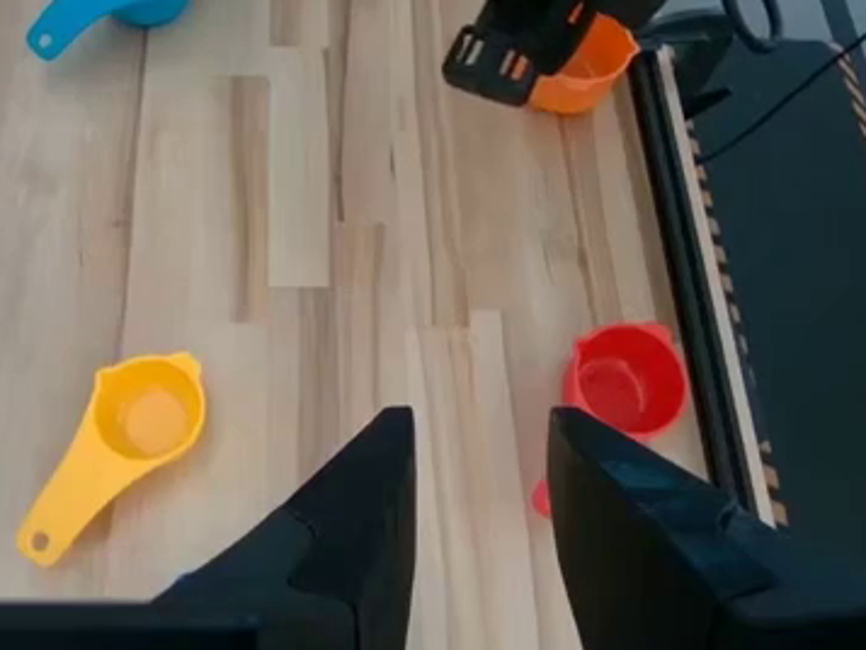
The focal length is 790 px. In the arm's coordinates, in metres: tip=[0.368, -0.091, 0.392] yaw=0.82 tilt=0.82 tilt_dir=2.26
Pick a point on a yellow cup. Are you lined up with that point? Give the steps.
Yellow cup: at (144, 418)
Where the gripper would land if lowered straight down: (340, 623)
Error right in the image: about -0.126 m
Error up in the image: about 0.114 m
Image right, in the arm's axes = (cos(yaw), sin(yaw)) = (cos(0.82), sin(0.82)) = (0.682, 0.731)
Image up, in the arm's axes = (-sin(yaw), cos(yaw)) = (-0.731, 0.682)
Move = error right * image right + error up * image up = -0.126 * (0.682, 0.731) + 0.114 * (-0.731, 0.682) = (-0.169, -0.014) m
Goal = tip + move = (0.368, -0.091) + (-0.169, -0.014) = (0.199, -0.105) m
Distance to move = sqrt((-0.169)^2 + (-0.014)^2) = 0.170 m
Lined up (within 0.02 m)? 0.170 >= 0.02, so no
